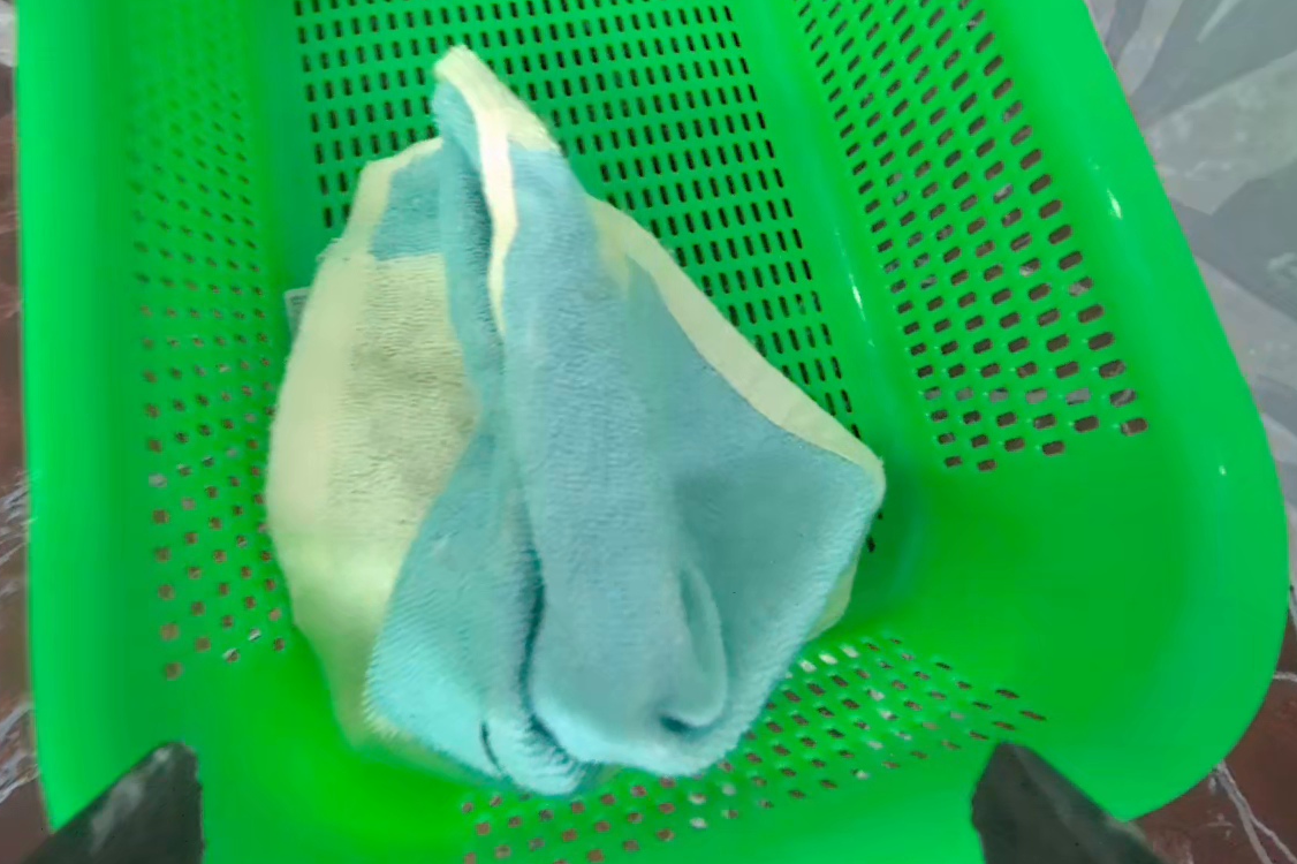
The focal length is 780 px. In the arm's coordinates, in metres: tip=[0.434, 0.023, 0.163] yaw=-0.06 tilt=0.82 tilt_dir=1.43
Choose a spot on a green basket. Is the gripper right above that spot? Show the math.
Green basket: pixel (1181, 597)
Going straight down, the gripper lands at: (542, 727)
Gap right in the picture ≈ 0.145 m
Gap up in the picture ≈ 0.023 m
Picture right, in the arm's axes = (cos(yaw), sin(yaw)) = (cos(-0.06), sin(-0.06)) = (0.998, -0.060)
Picture up, in the arm's axes = (-sin(yaw), cos(yaw)) = (0.060, 0.998)
Move = gap right × picture right + gap up × picture up = 0.145 × (0.998, -0.060) + 0.023 × (0.060, 0.998) = (0.146, 0.014) m
Target = tip + move = (0.434, 0.023) + (0.146, 0.014) = (0.580, 0.037) m
Distance to move = √(0.146² + 0.014²) = 0.147 m
Lined up (within 0.02 m)? 0.147 ≥ 0.02, so no
